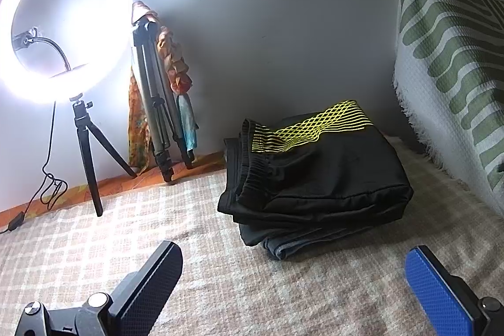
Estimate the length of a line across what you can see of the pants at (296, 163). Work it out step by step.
Physical span ≈ 23.4 cm
Edges: (227, 163), (400, 164)
Apparent span = √((400 - 227)² + (164 - 163)²) = 173 px
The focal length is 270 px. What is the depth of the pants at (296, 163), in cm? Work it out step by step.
Depth = focal length × physical span / apparent span = 270 × 23.4 / 173 = 36.5 cm
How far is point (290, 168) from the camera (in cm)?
35.2
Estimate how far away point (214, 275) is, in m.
0.29
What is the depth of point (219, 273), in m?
0.29
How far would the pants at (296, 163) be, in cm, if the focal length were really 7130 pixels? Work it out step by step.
Depth = focal length × physical span / apparent span = 7130 × 23.4 / 173 = 964.4 cm
